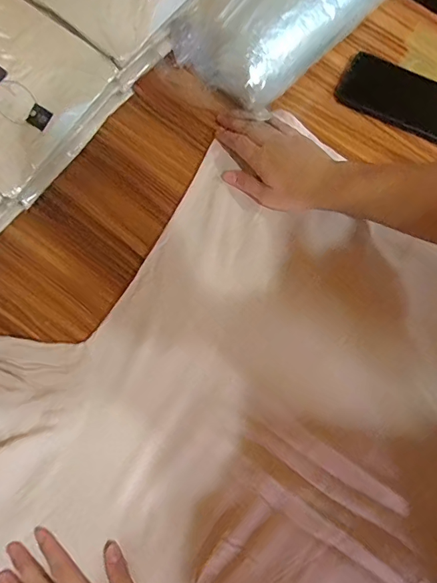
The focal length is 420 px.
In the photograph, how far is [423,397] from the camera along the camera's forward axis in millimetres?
478

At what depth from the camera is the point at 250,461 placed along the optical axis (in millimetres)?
484

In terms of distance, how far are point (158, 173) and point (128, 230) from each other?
0.09 m

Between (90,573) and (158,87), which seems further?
(158,87)

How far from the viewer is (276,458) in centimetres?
48.1

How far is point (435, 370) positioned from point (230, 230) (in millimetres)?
298

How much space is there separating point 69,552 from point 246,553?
7.79 inches

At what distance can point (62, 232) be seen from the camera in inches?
21.69

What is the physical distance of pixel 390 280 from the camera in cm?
50.4

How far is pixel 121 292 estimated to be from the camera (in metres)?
0.54

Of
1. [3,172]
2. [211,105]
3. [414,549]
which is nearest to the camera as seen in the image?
[414,549]

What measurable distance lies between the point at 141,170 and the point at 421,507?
20.85 inches

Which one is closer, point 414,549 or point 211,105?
point 414,549

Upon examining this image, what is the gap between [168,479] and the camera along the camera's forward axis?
0.49 m

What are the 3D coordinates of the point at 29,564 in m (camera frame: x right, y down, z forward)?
(-0.208, 0.301, 0.478)

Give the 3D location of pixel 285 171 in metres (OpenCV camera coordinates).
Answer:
(0.080, -0.142, 0.491)

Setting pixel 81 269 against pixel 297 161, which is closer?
pixel 297 161

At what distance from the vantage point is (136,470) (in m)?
0.49

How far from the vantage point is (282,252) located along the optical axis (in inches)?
20.33

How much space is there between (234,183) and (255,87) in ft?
0.38

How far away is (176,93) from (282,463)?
19.54 inches

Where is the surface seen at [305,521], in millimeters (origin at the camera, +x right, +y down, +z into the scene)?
(99, 259, 472)

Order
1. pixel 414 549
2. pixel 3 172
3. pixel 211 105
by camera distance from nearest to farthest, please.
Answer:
pixel 414 549 → pixel 3 172 → pixel 211 105
